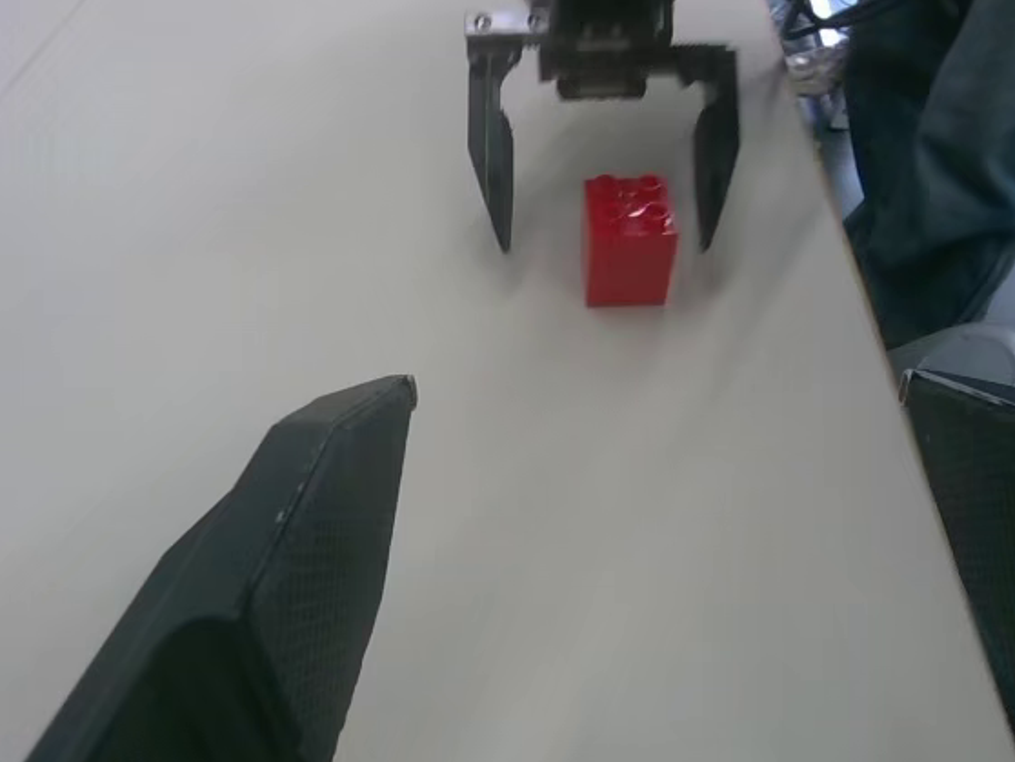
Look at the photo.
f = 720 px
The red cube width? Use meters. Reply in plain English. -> 0.031 m
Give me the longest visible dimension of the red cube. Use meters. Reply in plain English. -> Around 0.045 m long.
